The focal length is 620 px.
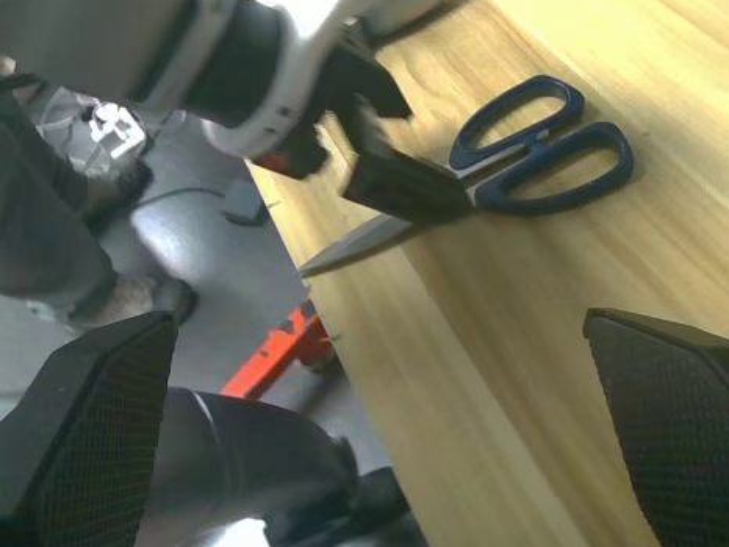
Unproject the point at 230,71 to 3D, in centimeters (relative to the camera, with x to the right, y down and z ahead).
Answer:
(-4.6, -7.0, 21.0)

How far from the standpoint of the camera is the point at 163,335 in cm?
9.2

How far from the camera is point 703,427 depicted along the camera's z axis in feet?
0.25

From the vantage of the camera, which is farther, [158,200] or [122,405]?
[158,200]

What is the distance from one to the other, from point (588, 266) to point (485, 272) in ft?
0.15

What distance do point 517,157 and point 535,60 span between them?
69mm

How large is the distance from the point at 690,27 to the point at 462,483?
26.9 centimetres

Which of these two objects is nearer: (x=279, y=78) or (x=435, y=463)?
(x=279, y=78)

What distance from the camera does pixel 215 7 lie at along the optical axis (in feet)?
0.64

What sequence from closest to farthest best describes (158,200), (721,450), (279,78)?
1. (721,450)
2. (279,78)
3. (158,200)

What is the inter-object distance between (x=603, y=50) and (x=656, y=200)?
0.10 m

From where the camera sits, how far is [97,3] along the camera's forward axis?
6.78 inches

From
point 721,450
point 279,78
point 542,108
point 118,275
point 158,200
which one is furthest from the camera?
point 158,200

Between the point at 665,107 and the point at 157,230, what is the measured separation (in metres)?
1.08

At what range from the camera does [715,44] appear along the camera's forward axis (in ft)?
1.08

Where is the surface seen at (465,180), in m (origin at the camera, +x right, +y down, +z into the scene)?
(0.053, -0.049, 0.330)

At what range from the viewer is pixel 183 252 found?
1.20 metres

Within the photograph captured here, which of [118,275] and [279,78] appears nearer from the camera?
[279,78]

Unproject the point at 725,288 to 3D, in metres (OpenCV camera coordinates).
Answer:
(0.151, 0.006, 0.270)

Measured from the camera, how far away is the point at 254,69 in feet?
0.70

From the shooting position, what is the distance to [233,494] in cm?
40.5

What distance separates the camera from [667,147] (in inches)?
12.18

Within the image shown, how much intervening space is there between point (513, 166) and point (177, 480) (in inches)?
10.03
